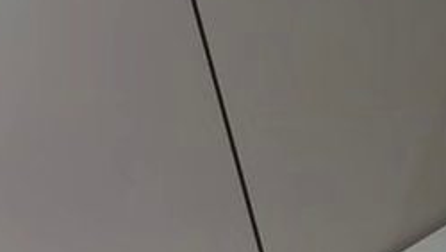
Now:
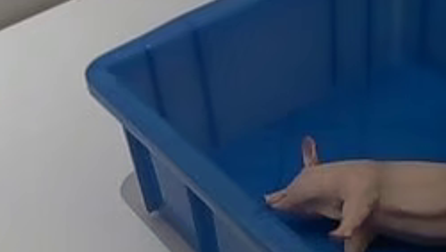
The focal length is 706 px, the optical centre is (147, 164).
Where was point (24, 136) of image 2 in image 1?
out of view
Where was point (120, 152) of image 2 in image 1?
out of view
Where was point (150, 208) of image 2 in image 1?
out of view
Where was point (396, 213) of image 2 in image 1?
out of view
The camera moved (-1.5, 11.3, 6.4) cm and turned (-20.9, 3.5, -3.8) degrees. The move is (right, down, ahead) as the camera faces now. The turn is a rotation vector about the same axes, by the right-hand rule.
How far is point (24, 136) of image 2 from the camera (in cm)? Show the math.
Same point in image 1: out of view, so can't triangulate
Depth by eye ≈ 38.5 cm
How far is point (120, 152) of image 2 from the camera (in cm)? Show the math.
Same point in image 1: out of view, so can't triangulate
Depth by eye ≈ 35.8 cm
